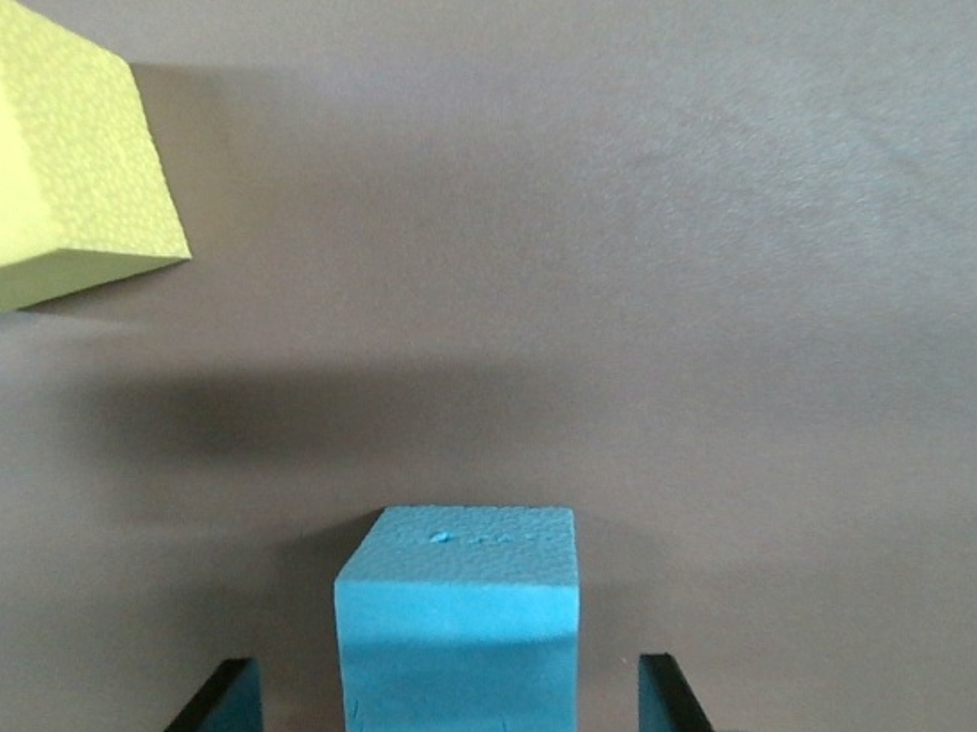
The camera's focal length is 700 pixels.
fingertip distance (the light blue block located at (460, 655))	4 millimeters.
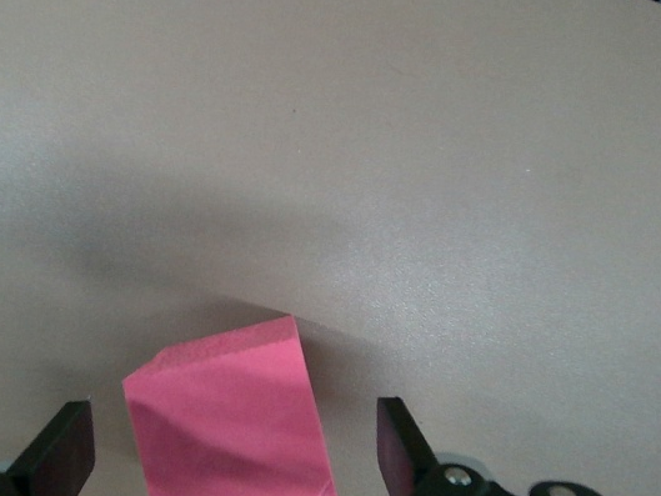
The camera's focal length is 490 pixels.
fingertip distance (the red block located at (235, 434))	11 millimeters.
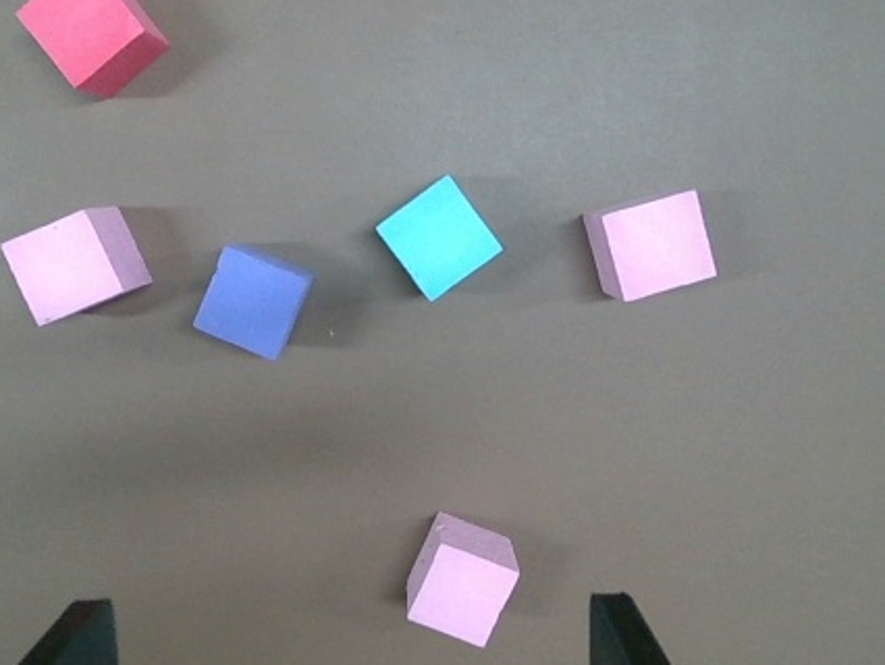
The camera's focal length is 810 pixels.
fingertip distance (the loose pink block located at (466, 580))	410 millimeters.
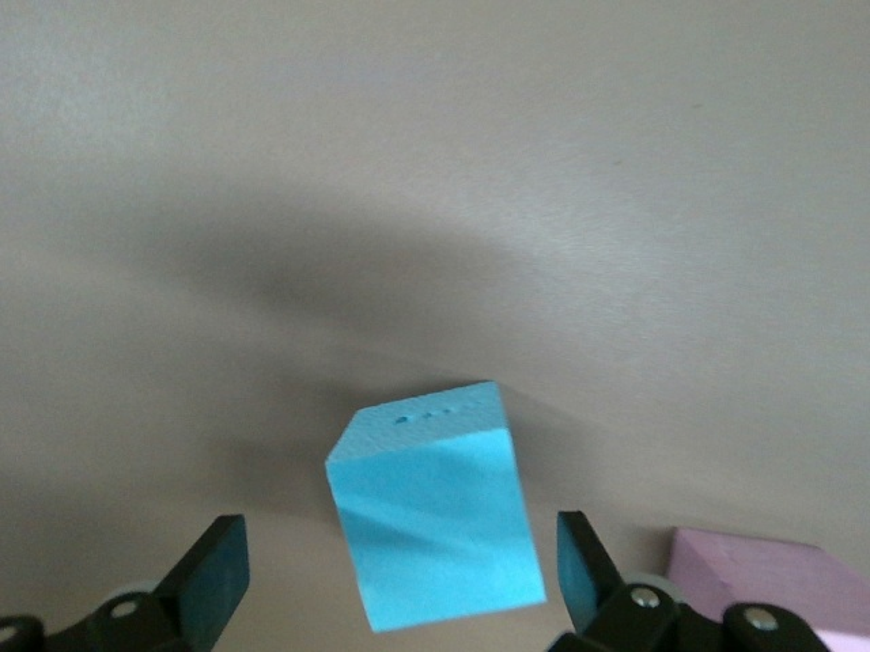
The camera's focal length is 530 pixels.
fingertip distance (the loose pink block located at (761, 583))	135 millimeters.
